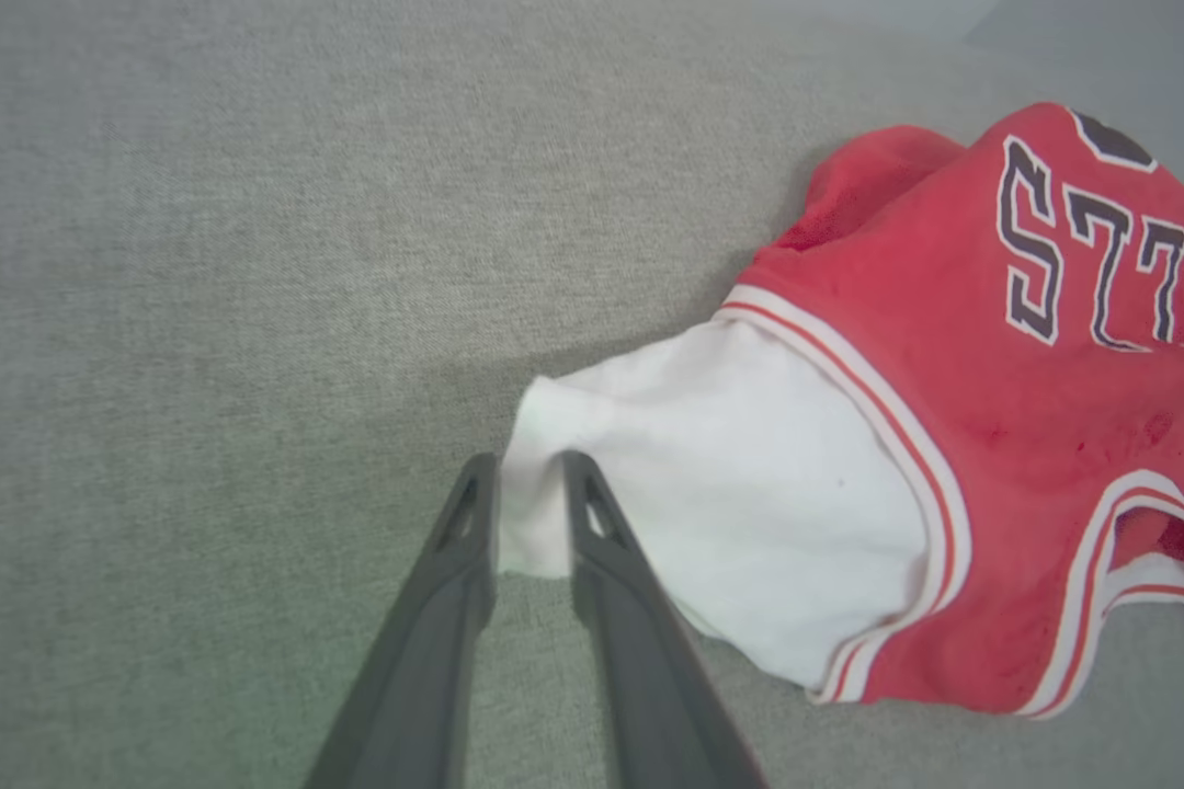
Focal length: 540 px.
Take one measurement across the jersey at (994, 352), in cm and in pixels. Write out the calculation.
Real size ≈ 21.1 cm
Endpoints: (938, 136), (1081, 683)
Size in pixels = √((1081 - 938)² + (683 - 136)²) = 565 px
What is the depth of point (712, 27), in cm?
26.4
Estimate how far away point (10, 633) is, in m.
0.117
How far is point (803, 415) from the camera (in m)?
0.139
